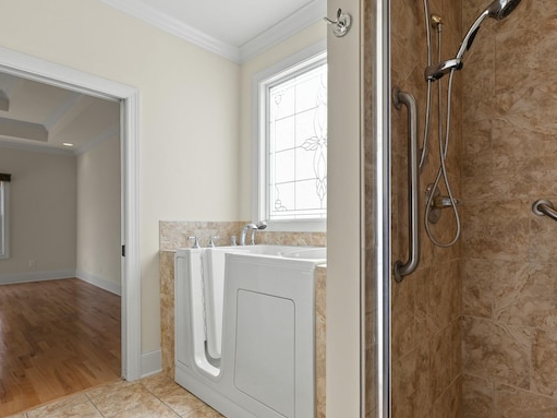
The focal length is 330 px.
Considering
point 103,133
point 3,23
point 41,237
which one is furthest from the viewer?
point 41,237

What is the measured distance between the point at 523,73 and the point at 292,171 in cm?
154

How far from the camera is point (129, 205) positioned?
2217 mm

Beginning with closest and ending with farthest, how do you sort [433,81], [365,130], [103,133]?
[365,130] < [433,81] < [103,133]

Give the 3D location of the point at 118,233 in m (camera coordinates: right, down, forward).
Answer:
(-2.28, 0.35, 4.76)

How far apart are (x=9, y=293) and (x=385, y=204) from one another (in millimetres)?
5960

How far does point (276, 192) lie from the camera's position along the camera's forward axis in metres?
2.68

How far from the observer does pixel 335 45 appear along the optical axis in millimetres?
971

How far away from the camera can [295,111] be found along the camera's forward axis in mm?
2566

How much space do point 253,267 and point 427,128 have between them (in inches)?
36.7

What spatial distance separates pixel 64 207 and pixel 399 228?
6791 millimetres

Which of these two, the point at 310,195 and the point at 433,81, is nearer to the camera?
the point at 433,81

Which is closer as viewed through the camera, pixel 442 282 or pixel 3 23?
pixel 442 282

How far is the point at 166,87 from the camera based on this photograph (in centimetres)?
246

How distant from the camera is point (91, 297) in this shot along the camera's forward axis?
15.0 feet

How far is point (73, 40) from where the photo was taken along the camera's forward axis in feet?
6.68

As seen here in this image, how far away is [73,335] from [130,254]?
1.48 m

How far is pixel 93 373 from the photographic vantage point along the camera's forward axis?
2235 millimetres

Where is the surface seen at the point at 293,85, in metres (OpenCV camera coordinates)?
(0.13, -0.97, 2.59)

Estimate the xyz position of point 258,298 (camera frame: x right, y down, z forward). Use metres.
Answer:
(-0.09, 0.41, 1.48)

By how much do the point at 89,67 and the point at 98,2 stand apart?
0.43 meters

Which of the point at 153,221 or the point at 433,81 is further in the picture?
the point at 153,221

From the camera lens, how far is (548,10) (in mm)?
1340
